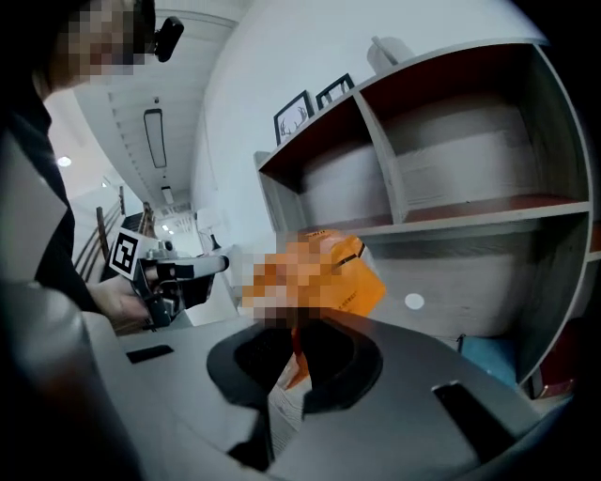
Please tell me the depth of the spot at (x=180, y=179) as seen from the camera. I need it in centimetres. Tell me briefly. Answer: Roughly 255.6 cm.
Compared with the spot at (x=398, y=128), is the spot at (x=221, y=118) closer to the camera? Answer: No
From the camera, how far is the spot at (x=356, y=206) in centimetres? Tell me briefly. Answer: The camera is 34.2 cm from the spot at (x=356, y=206).
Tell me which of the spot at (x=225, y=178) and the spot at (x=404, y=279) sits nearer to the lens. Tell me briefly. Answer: The spot at (x=404, y=279), it seems.
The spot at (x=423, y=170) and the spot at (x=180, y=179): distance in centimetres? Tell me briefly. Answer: Close to 400.5 cm.
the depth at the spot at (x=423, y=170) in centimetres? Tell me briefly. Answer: The spot at (x=423, y=170) sits about 21.4 cm away.
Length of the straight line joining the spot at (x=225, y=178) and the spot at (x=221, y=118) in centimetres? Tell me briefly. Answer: About 46.5 cm.
